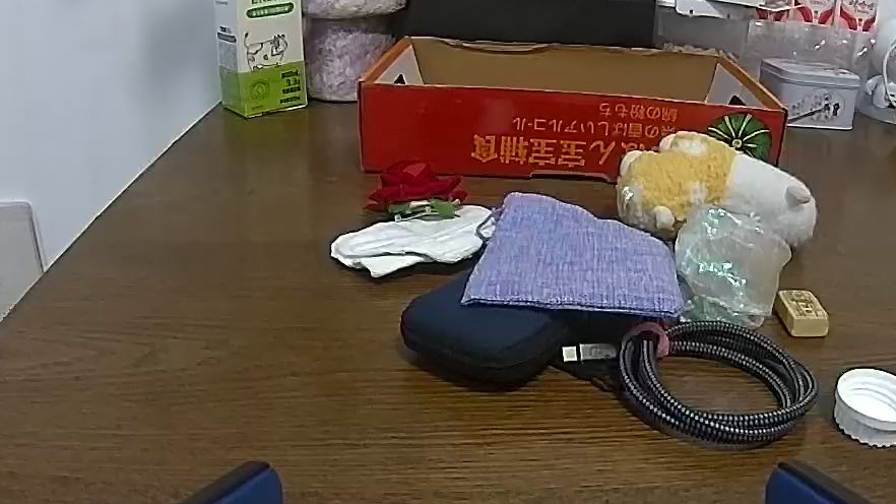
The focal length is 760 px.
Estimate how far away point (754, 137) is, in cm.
55.3
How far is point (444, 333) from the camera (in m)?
0.326
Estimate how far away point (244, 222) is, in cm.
49.0
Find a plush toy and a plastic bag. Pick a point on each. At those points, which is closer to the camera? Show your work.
Plush toy: at (694, 170), depth ≈ 47.5 cm
Plastic bag: at (728, 261), depth ≈ 36.8 cm
Comparison: 36.8 < 47.5
Answer: plastic bag
